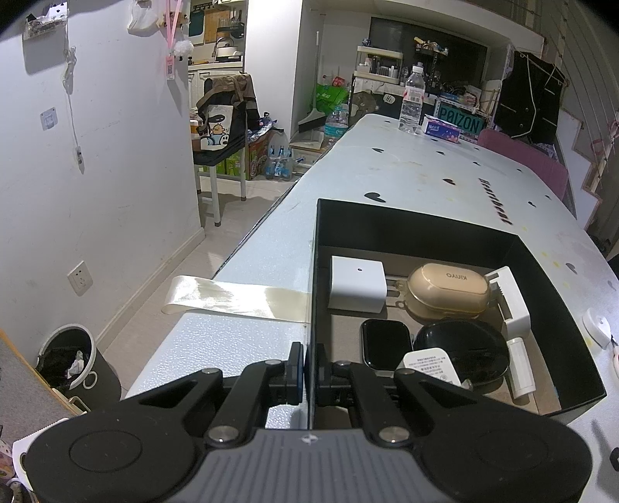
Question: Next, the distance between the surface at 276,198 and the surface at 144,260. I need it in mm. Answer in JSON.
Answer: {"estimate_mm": 1052}

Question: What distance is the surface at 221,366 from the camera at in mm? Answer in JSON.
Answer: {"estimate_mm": 177}

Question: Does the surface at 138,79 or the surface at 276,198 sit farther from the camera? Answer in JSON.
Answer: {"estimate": "surface at 276,198"}

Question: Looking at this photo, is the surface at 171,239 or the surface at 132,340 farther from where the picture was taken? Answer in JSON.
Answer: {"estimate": "surface at 171,239"}

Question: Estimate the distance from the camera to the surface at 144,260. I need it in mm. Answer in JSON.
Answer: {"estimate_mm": 1062}

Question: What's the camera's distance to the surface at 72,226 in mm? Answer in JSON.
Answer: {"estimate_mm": 663}

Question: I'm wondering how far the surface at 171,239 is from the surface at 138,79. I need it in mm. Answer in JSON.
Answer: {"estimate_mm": 731}

